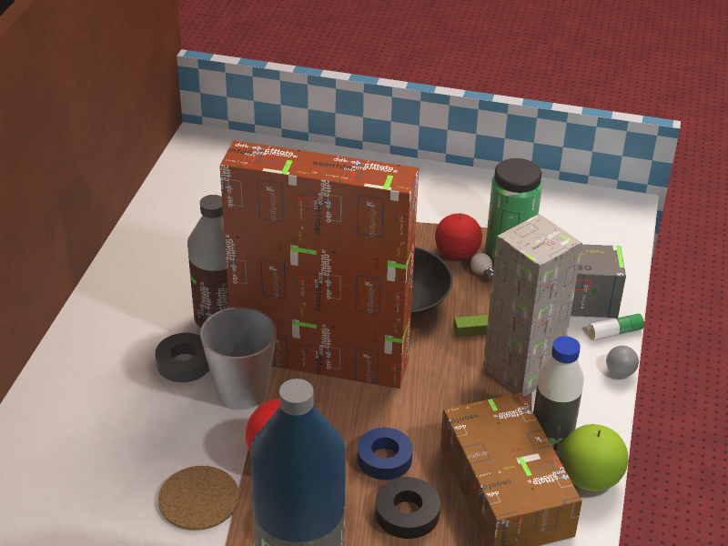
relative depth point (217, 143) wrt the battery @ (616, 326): 1 ft.
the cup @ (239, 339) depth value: 5 ft.
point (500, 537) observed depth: 4 ft.
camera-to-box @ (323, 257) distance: 5 ft.
